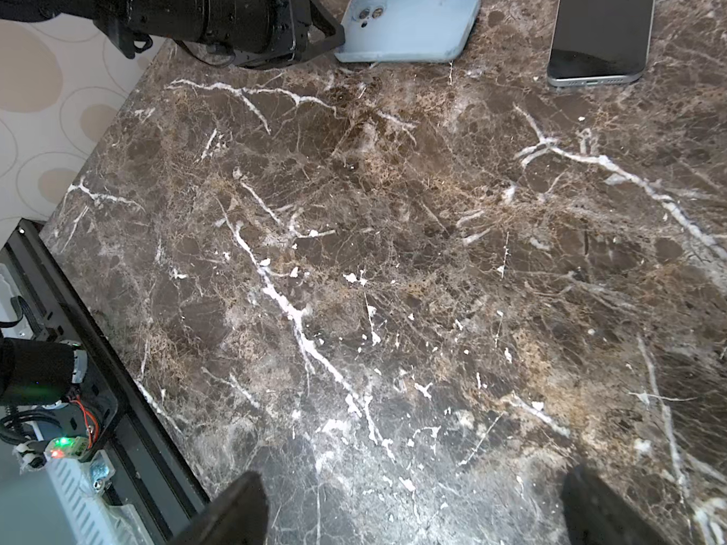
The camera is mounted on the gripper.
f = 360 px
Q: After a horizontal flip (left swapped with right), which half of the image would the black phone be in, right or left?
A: Left.
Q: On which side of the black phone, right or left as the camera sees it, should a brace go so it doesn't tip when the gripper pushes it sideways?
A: Right.
